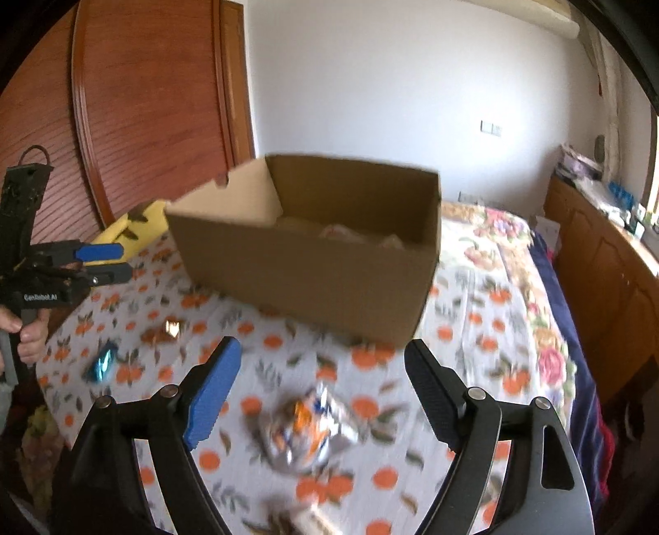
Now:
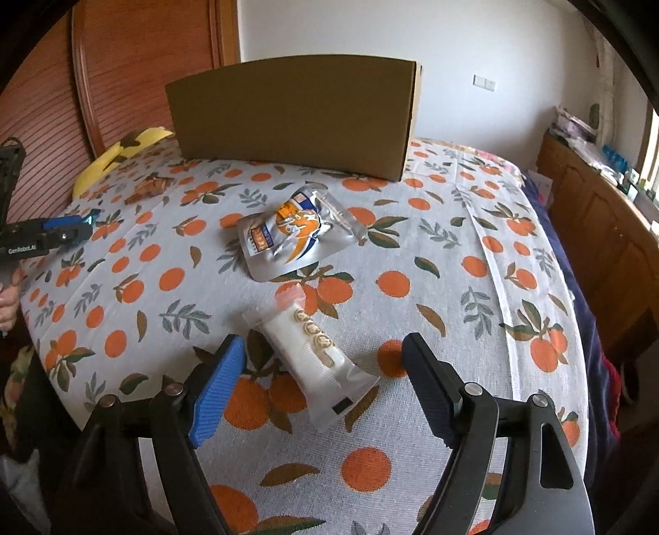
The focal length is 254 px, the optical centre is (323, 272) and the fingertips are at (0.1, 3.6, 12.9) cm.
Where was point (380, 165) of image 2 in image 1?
[389, 333]
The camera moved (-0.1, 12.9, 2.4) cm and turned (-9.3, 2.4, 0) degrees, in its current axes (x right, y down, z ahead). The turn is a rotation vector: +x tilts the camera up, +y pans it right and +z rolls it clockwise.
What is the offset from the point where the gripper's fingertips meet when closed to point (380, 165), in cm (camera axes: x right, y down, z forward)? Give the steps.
Same point in image 1: (389, 333)
Lens distortion: too large to triangulate
Estimated depth ≈ 22.6 cm
Right of the camera ≈ 5.6 cm
Down from the camera ≈ -10.4 cm
From the fingertips = (right, down, depth) − fingertips = (5.6, -10.4, 22.6) − (0.1, 3.6, 12.9) = (5.5, -14.0, 9.7) cm
Between the fingers? no
